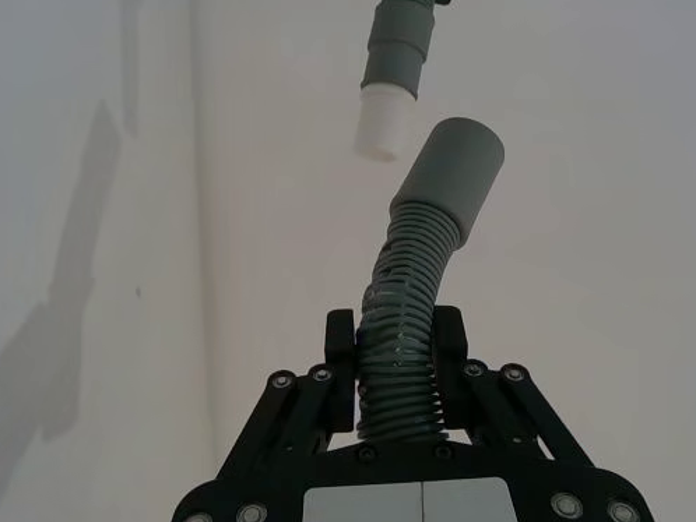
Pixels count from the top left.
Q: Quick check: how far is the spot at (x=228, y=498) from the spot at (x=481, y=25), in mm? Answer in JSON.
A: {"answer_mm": 560}
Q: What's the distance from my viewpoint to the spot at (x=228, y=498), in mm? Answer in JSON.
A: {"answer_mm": 109}
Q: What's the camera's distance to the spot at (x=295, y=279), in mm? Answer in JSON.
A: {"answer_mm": 536}
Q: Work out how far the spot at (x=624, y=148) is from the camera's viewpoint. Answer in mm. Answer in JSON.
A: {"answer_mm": 576}
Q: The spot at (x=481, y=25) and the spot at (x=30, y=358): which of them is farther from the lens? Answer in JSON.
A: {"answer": "spot at (x=481, y=25)"}
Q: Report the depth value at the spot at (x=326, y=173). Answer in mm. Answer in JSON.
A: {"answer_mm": 535}
